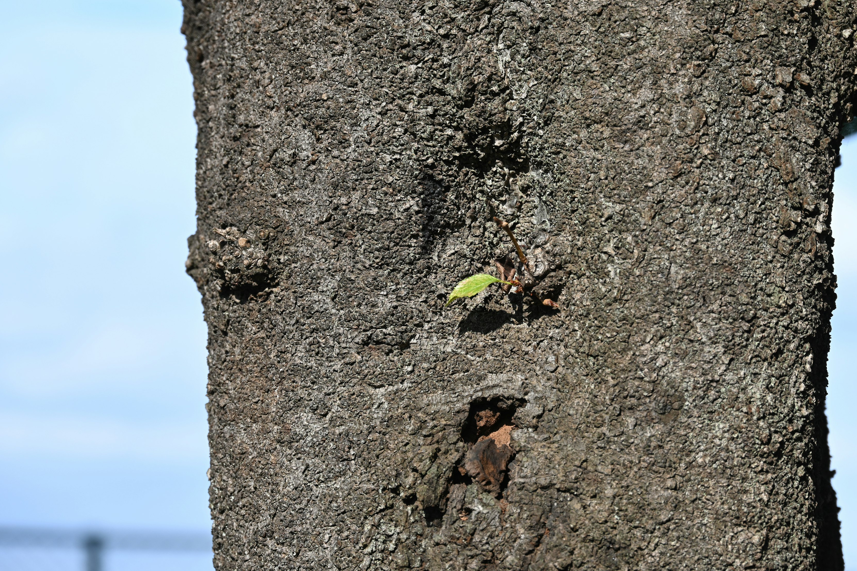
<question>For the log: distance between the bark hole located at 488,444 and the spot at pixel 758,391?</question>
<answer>approx 14.1 cm</answer>
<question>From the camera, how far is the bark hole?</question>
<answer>Estimated at 60.3 cm.</answer>
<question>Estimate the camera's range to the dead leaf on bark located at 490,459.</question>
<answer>About 59.9 cm.</answer>
